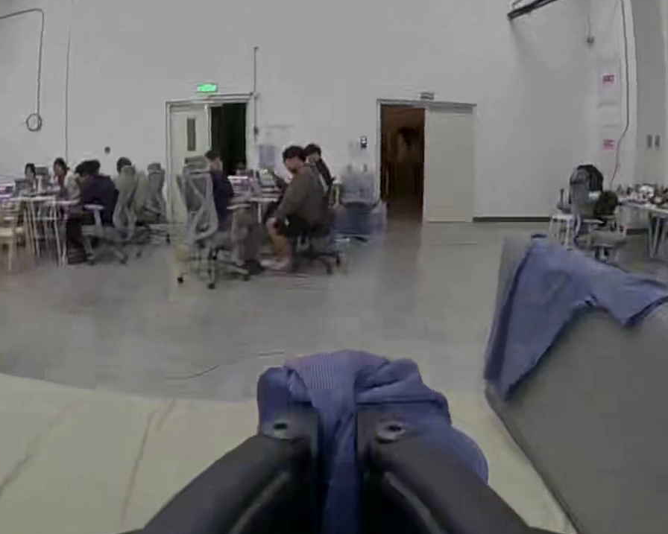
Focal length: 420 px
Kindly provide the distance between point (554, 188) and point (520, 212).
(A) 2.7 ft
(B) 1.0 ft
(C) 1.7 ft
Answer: A
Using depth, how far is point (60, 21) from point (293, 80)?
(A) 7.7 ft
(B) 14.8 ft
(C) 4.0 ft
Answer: B
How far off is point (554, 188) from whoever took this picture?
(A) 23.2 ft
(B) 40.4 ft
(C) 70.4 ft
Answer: A
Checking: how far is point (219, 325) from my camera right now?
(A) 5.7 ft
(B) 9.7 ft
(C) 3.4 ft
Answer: B
